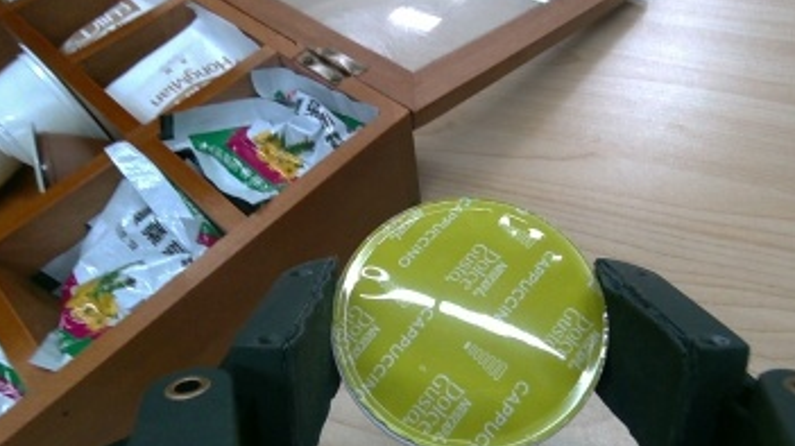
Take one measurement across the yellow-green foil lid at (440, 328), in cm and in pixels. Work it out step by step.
Actual span ~ 4.7 cm
Endpoints: (334, 328), (605, 328)
Span in the image = 605 - 334 = 271 px
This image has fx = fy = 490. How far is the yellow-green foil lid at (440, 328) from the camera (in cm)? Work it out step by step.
Depth = focal length * actual span / span in the image = 490 * 4.7 / 271 = 8.5 cm
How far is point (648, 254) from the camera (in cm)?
18.9
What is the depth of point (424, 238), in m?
0.09
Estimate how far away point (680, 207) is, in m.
0.20
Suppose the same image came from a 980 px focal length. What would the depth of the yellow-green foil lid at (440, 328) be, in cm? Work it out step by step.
Depth = focal length * actual span / span in the image = 980 * 4.7 / 271 = 17.0 cm
